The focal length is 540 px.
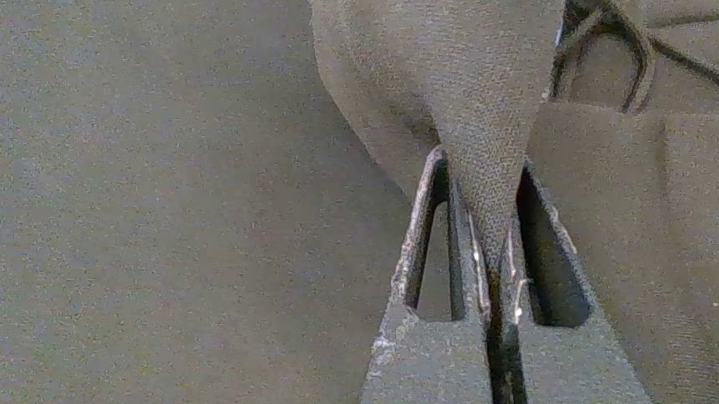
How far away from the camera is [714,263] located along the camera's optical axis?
0.546 ft

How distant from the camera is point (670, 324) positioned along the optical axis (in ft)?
0.54

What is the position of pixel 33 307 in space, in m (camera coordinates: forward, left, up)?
(0.194, 0.108, -0.035)

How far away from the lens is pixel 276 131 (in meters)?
0.20

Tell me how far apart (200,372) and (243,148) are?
7.7cm

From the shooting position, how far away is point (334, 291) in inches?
7.19

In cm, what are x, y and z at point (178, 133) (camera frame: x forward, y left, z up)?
(20.6, 6.6, 2.5)

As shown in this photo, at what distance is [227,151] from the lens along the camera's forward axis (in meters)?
0.20

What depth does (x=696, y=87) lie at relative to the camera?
184 millimetres

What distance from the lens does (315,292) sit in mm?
183

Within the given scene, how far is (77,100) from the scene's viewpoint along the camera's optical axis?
21.4 cm

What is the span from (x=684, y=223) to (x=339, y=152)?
124 millimetres

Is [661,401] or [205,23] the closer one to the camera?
[661,401]

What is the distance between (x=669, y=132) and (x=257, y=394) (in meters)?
0.17

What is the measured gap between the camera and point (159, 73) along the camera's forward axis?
8.40 inches

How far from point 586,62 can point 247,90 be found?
129mm

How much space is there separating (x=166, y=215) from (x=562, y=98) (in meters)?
0.15

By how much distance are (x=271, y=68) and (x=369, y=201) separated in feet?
0.21

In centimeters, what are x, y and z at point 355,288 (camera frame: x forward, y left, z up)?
(18.2, 0.1, -2.9)
